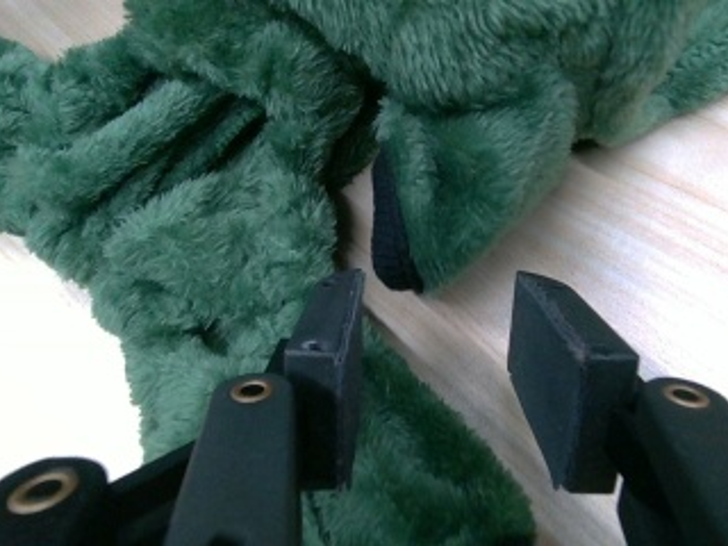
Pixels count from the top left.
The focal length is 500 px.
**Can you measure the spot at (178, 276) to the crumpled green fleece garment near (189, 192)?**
Somewhere around 24 mm.

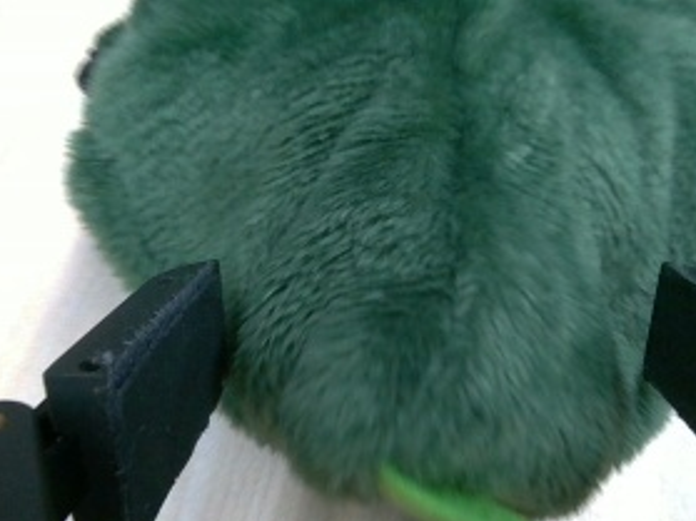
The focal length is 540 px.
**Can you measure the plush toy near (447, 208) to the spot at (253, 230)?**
Somewhere around 33 mm.

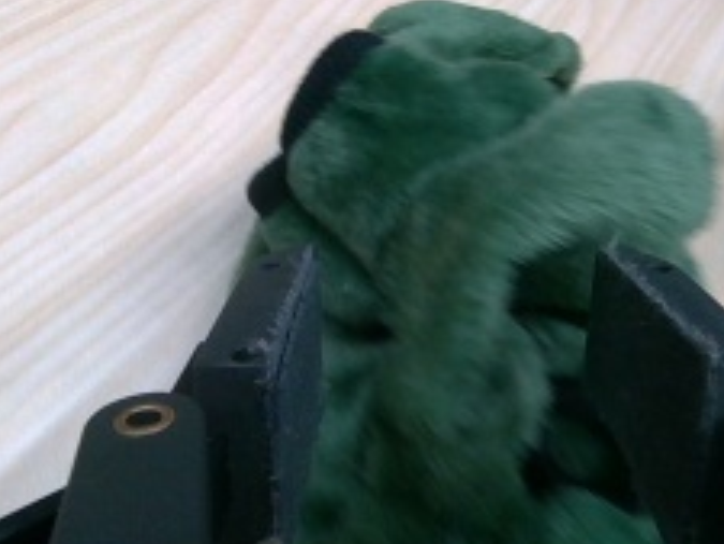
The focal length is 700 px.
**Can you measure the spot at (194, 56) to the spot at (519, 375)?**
Somewhere around 189 mm.

